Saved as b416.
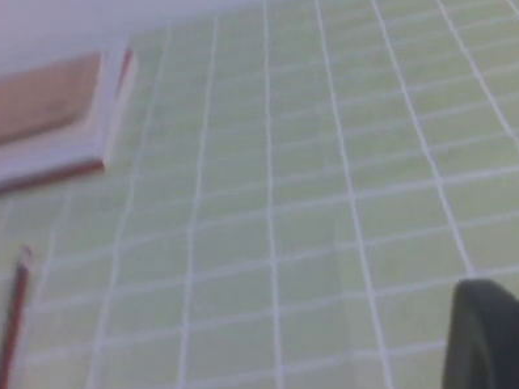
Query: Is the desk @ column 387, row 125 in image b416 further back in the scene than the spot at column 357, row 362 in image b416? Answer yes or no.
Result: Yes.
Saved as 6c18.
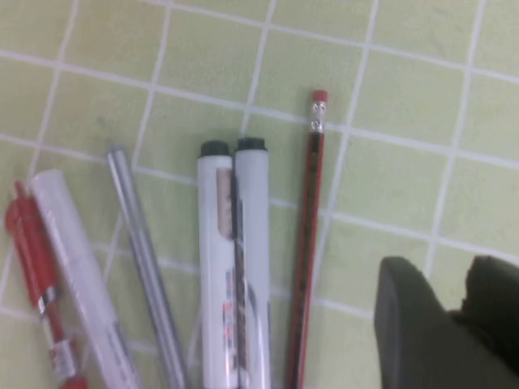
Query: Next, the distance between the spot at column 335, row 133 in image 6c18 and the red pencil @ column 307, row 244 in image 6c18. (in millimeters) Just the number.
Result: 56
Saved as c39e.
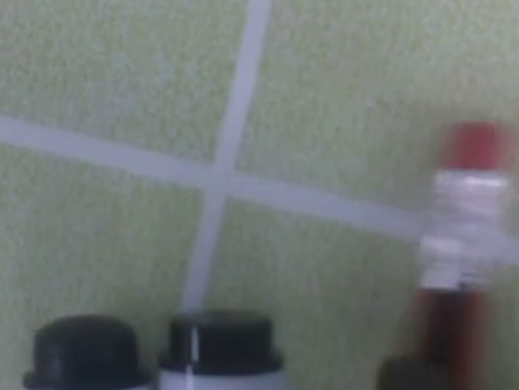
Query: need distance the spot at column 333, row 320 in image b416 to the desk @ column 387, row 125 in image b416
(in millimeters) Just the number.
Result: 178
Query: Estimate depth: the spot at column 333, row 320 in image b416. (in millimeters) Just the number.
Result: 379
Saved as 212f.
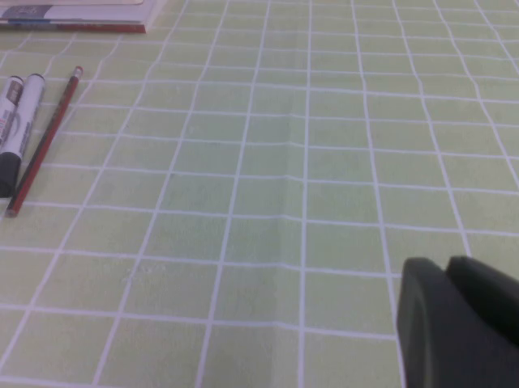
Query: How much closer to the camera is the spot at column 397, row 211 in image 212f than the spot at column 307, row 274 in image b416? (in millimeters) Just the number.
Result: 99
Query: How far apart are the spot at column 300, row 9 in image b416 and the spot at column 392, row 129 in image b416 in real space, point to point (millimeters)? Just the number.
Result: 260
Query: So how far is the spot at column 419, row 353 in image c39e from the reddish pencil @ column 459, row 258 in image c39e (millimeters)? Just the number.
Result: 13
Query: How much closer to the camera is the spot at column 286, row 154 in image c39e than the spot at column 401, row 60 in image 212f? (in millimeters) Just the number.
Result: 323
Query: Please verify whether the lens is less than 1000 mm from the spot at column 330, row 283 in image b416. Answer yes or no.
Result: Yes.
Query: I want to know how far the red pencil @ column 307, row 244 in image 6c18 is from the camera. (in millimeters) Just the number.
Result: 227
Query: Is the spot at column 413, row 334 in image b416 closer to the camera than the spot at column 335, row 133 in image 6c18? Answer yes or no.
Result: No.
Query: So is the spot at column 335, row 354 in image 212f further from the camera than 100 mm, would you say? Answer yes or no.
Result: Yes.
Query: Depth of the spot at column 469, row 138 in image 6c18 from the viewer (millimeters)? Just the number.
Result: 231
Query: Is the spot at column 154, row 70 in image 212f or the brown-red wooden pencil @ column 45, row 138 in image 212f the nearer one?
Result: brown-red wooden pencil @ column 45, row 138 in image 212f
